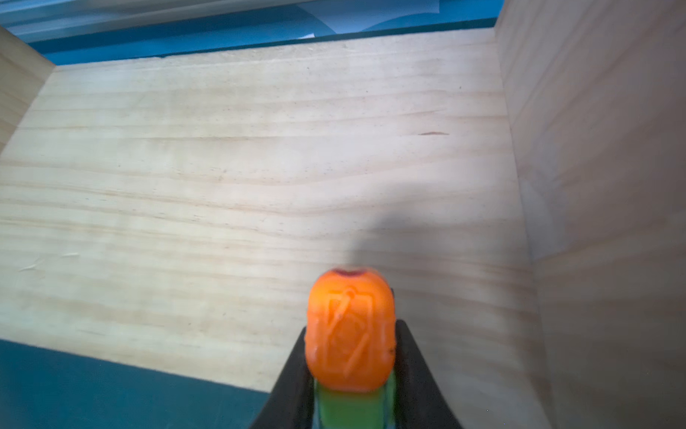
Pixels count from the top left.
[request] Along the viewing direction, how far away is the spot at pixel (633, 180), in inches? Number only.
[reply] 2.7
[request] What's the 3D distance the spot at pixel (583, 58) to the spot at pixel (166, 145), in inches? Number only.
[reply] 8.8
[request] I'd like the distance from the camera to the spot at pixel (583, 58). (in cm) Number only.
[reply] 8.4
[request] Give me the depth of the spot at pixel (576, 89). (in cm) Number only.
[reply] 8.7
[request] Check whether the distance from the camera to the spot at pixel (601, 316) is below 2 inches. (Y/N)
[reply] N
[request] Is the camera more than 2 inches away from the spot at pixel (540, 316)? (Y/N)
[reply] Y
